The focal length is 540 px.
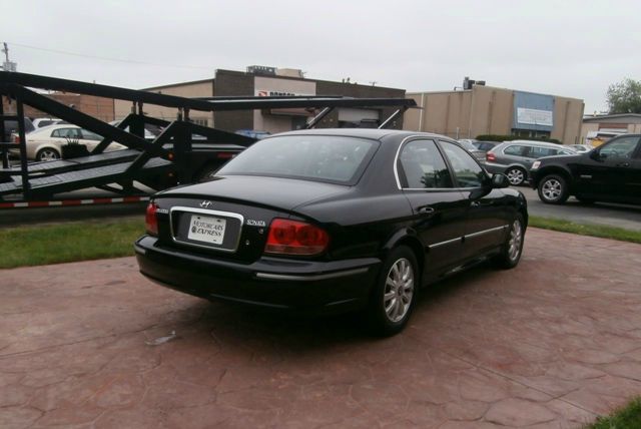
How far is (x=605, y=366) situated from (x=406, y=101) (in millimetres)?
9343

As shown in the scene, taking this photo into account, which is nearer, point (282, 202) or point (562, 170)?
point (282, 202)

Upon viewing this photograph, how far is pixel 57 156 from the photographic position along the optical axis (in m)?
17.3

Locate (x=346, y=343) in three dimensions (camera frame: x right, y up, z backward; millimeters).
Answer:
(185, -931, -3908)

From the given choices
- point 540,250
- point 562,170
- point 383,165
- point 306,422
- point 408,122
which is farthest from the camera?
point 408,122

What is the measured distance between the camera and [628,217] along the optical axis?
38.1ft

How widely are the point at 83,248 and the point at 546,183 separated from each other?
1103cm

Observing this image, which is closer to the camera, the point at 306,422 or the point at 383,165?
the point at 306,422

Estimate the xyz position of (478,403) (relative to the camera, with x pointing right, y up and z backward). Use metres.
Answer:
(0.92, -1.10, -3.14)

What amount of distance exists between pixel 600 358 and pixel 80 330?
3.78m

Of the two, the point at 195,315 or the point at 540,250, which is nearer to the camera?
the point at 195,315

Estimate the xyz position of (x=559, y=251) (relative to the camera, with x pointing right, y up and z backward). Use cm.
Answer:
(328, -50, -742)

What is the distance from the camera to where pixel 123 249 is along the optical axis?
648 centimetres

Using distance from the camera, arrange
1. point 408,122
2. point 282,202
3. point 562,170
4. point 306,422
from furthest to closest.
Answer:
point 408,122, point 562,170, point 282,202, point 306,422

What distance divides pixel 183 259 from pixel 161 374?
2.50 feet

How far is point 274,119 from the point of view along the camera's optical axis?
3800 centimetres

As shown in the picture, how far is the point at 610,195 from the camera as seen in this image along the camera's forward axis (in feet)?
39.4

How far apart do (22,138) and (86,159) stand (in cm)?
200

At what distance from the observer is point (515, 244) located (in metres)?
6.38

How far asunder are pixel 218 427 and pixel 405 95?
45.7 m

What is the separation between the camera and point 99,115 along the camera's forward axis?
4503 centimetres

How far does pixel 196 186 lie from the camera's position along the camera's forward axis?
156 inches

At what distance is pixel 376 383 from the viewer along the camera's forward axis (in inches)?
131
